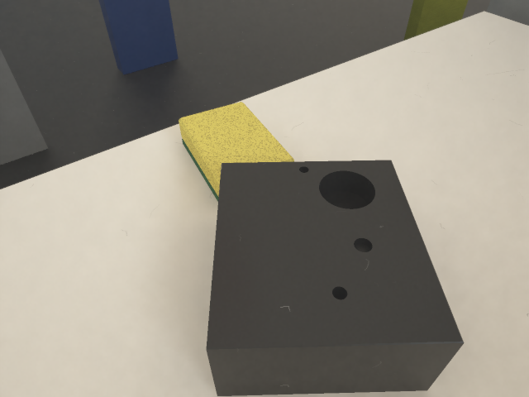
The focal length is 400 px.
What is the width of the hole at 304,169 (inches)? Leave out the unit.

0.2

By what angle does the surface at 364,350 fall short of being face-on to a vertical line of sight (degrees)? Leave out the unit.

90

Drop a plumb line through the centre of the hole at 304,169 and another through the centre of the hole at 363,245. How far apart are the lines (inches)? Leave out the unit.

2.4

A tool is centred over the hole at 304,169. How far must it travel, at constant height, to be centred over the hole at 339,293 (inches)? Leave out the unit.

3.2

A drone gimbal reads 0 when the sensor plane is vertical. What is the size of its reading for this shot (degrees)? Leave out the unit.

45

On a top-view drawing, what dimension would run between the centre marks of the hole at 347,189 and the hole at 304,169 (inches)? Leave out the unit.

1.1

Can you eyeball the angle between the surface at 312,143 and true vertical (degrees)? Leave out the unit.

90

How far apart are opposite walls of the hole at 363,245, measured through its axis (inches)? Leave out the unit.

0.3

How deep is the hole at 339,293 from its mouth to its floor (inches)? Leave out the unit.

0.3

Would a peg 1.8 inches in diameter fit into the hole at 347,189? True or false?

false

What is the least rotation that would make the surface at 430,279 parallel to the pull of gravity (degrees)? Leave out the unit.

90

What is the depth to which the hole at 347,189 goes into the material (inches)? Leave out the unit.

0.6

